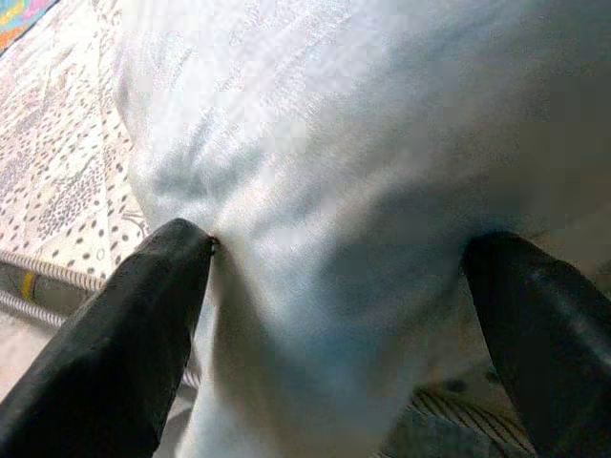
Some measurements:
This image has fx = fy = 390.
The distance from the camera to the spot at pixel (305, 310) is 82 millimeters.
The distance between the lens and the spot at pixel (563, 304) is 65 millimeters.
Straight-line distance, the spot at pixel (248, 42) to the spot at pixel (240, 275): 55 millimeters.
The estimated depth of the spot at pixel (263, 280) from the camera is 87 millimeters.
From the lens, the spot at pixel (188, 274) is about 78 millimeters away.
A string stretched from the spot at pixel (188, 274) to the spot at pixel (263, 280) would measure 17 millimeters.
